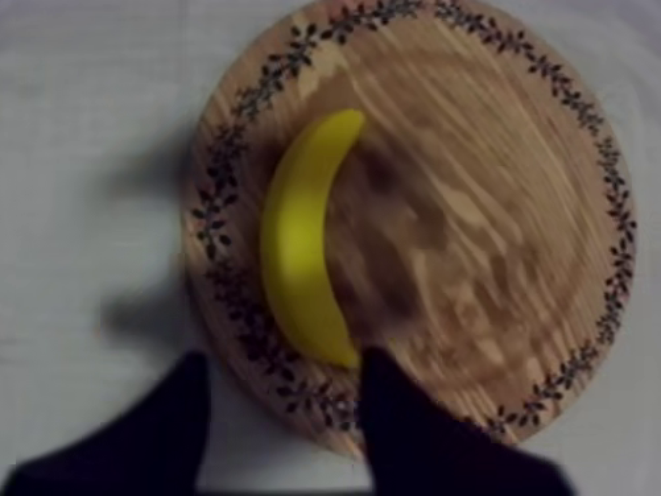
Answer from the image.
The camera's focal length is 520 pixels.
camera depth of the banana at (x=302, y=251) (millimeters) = 249
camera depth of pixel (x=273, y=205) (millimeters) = 253
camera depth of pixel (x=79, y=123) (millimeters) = 262
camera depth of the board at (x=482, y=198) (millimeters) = 303
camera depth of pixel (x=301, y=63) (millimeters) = 282
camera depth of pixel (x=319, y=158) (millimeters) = 255
